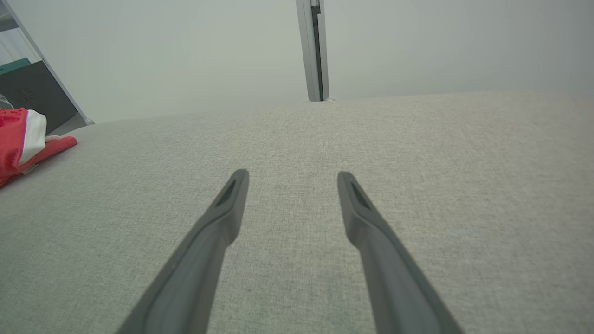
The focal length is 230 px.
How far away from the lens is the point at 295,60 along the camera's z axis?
0.635 meters

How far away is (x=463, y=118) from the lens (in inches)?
10.94

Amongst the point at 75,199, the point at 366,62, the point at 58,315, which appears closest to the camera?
the point at 58,315

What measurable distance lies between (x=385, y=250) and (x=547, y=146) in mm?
274

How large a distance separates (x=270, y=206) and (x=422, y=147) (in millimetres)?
171

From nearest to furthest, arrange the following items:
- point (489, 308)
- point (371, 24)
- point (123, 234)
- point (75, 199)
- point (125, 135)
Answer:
1. point (489, 308)
2. point (123, 234)
3. point (75, 199)
4. point (125, 135)
5. point (371, 24)

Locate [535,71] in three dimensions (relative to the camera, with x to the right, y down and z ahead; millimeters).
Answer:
(593, -228, 529)

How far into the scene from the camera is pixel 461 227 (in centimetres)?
16.3

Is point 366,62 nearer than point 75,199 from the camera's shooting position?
No

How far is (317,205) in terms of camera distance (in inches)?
7.84

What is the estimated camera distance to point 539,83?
0.541 m

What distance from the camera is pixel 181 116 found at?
45.0 cm

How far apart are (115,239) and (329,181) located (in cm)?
20.7

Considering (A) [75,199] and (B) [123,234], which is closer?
(B) [123,234]

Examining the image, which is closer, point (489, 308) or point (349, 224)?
point (349, 224)

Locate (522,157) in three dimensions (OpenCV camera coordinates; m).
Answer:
(0.218, -0.007, 0.209)

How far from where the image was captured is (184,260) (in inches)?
2.47

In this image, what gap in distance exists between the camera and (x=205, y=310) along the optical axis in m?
0.062

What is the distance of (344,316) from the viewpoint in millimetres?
136

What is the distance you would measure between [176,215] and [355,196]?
0.190 meters

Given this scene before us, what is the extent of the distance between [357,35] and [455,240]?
56.3cm

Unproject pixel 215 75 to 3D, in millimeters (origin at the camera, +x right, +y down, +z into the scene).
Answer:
(-251, -277, 711)

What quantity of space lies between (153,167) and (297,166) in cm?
19.0
